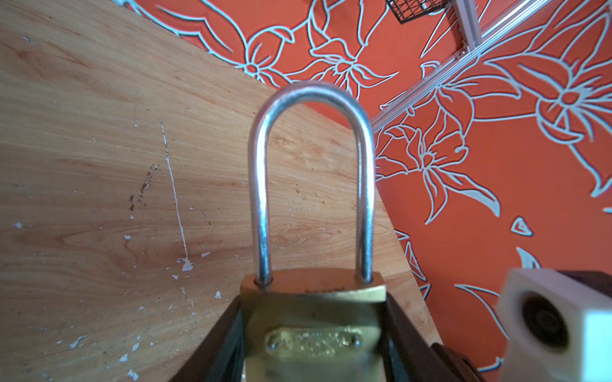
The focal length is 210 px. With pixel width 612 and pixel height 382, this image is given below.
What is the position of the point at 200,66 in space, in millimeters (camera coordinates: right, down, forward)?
(-192, -191, 372)

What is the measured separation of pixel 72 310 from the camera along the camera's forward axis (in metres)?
0.159

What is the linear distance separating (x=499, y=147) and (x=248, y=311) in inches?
27.46

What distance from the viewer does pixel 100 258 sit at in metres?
0.181

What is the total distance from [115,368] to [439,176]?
72.2 centimetres

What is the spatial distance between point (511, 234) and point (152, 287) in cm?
69.9

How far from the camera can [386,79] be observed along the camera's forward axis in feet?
2.080

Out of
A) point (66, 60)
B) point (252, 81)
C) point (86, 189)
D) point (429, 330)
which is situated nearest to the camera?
point (86, 189)

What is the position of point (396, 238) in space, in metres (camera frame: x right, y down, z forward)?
(0.240, 0.144, 0.602)

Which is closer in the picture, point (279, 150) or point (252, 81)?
point (279, 150)

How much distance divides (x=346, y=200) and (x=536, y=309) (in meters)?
0.416

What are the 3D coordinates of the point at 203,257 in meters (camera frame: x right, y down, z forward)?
(-0.119, 0.077, 0.238)

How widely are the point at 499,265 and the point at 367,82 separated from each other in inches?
21.88

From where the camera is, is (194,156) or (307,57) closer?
(194,156)

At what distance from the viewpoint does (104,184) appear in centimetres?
20.6

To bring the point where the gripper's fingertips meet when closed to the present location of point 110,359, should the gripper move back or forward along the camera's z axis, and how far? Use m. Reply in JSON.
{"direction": "forward", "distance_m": 0.066}

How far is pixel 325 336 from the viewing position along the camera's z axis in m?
0.076

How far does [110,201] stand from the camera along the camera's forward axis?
203 millimetres

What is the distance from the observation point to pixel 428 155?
2.164 feet

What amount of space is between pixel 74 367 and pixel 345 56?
614 mm

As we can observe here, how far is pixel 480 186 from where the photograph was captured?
0.563 m

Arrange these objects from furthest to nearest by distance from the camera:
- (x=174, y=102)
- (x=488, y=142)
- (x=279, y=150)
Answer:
(x=488, y=142)
(x=279, y=150)
(x=174, y=102)

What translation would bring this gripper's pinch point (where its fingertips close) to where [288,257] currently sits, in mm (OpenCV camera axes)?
(-32, 51, 223)

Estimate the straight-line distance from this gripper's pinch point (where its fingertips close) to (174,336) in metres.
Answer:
0.173

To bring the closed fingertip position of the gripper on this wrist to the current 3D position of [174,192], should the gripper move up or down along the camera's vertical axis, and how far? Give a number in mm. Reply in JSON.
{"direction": "up", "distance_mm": 41}

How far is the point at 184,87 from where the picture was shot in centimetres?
32.8

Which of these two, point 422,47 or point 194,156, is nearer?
point 194,156
